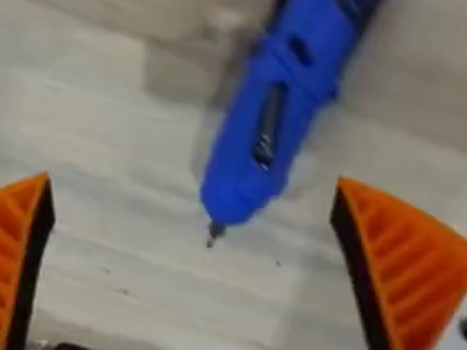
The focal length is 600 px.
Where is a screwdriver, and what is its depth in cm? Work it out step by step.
Location: (299, 73)
Opposite edges: (257, 42), (341, 81)
Size in the image = √((341 - 257)² + (81 - 42)²) = 93 px
Real size ≈ 4.8 cm
Distance = focal length · real size / size in the image = 600 · 4.8 / 93 = 31.0 cm
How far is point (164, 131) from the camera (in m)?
0.375
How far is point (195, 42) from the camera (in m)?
0.349
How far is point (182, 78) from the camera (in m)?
0.359
